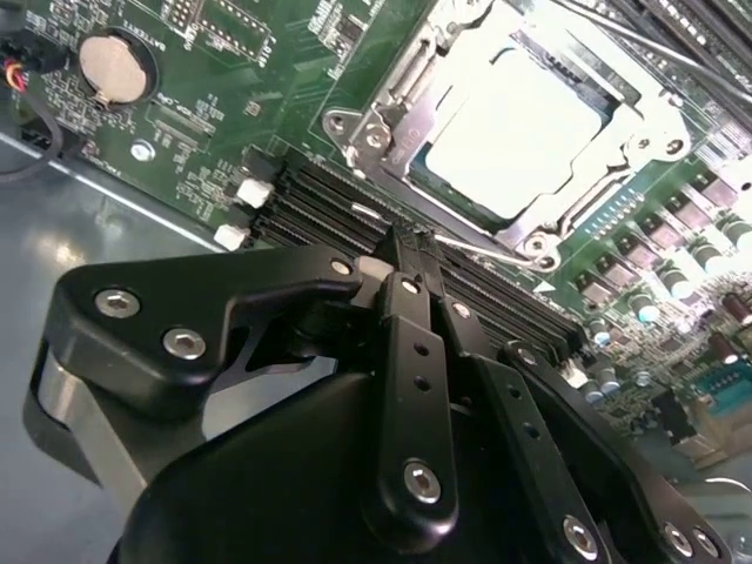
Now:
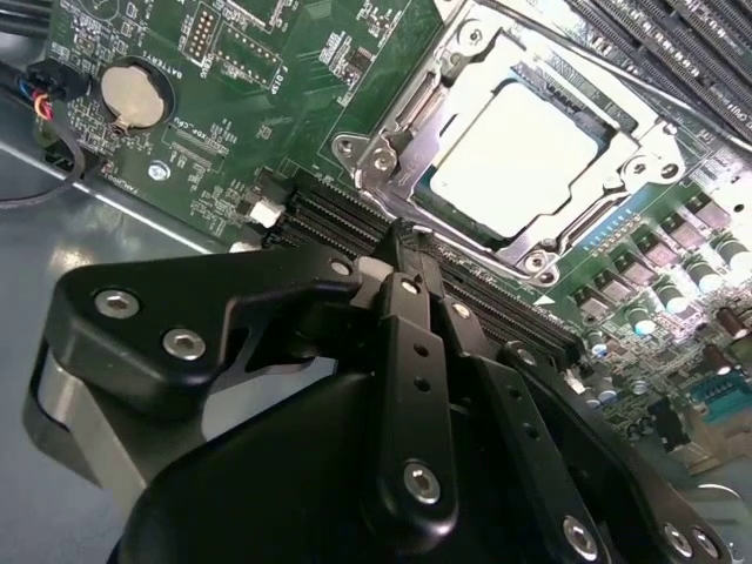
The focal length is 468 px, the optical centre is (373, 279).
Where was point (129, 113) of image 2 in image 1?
[110, 87]
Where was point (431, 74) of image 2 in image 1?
[426, 43]
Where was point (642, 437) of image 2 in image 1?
[646, 431]
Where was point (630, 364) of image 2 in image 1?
[633, 355]
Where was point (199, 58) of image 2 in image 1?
[182, 28]
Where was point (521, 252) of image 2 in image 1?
[520, 234]
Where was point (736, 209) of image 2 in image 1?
[743, 187]
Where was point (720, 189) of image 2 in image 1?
[727, 166]
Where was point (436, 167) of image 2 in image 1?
[432, 143]
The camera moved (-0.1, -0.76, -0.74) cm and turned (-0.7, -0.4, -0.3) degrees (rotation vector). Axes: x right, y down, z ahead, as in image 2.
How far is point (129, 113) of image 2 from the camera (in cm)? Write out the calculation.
Match in image 1: (110, 87)
Lens distortion: small
With the camera's turn undone = (110, 87) rotated by (0.7, 0.4, 0.3) degrees = (114, 80)
Shift in y = 80 − 113 = -33 px
Pixels from centre = 80 − 279 = -199 px
Depth = (focal length × move down − pixels from centre × move ahead) ÷ shift = (468 × (-0.76) − (-199) × (-0.74)) ÷ (-33) = (-355.68 − 147.26) ÷ (-33) = -502.94 ÷ (-33) = 15.2 cm
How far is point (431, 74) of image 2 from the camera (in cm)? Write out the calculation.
Match in image 1: (426, 43)
Lens distortion: small
With the camera's turn undone = (426, 43) rotated by (0.7, 0.4, 0.3) degrees = (431, 36)
Shift in y = 36 − 74 = -38 px
Pixels from centre = 36 − 279 = -243 px
Depth = (focal length × move down − pixels from centre × move ahead) ÷ shift = (468 × (-0.76) − (-243) × (-0.74)) ÷ (-38) = (-355.68 − 179.82) ÷ (-38) = -535.5 ÷ (-38) = 14.1 cm
